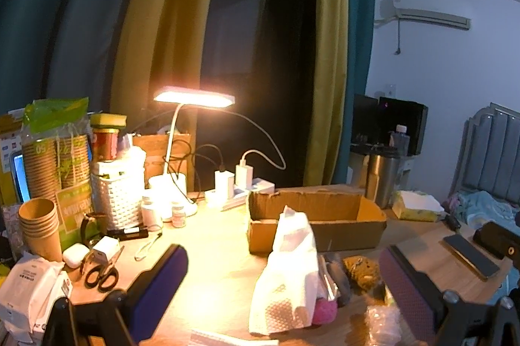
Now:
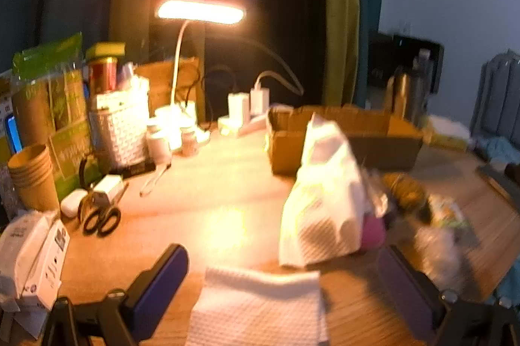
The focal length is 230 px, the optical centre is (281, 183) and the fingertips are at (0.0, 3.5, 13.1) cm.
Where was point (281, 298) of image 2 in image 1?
out of view
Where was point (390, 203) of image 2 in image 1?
[344, 286]
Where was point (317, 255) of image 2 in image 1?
[278, 327]
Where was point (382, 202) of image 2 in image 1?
[334, 288]
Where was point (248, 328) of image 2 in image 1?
out of view
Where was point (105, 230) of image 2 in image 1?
[104, 286]
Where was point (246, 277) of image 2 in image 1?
[222, 340]
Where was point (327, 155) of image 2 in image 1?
[294, 244]
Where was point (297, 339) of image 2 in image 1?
out of view
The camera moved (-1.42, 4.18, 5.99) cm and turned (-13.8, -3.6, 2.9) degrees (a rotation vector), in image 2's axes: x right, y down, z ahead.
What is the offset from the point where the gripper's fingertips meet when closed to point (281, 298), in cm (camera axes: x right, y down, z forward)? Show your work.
In image 1: out of view, so can't triangulate
Depth ≈ 17.3 cm
Right of the camera ≈ 0.0 cm
Down from the camera ≈ 9.5 cm
From the fingertips = (right, down, depth) - fingertips = (0.0, 9.5, 17.3) - (0.0, 3.5, 13.1) = (0.0, 6.0, 4.2) cm
Between the fingers? no
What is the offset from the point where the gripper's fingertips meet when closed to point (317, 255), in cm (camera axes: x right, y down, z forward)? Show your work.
In image 1: (278, 327)
Lens distortion: too large to triangulate
Depth ≈ 20.7 cm
Right of the camera ≈ 3.5 cm
Down from the camera ≈ 6.8 cm
From the fingertips = (right, down, depth) - fingertips = (3.5, 6.8, 20.7) - (0.0, 3.5, 13.1) = (3.5, 3.3, 7.6) cm
Between the fingers? no
